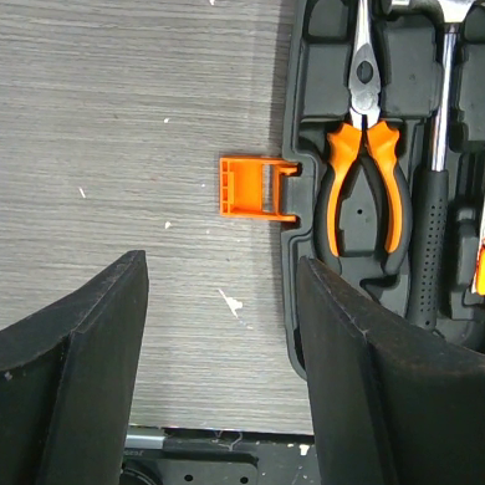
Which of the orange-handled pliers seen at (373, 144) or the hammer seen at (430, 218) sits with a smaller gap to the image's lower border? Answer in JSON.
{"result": "the hammer"}
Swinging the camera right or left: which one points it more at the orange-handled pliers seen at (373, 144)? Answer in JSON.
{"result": "right"}
